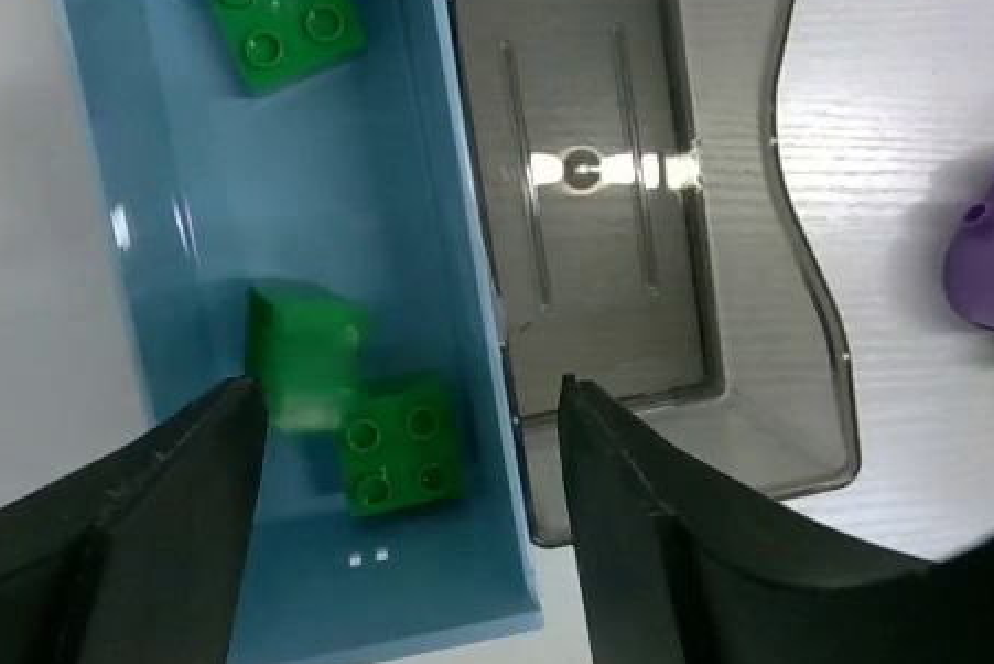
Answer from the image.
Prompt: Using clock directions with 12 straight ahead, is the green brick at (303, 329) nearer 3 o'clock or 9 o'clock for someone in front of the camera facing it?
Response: 3 o'clock

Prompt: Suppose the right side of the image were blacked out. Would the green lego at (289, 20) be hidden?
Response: no

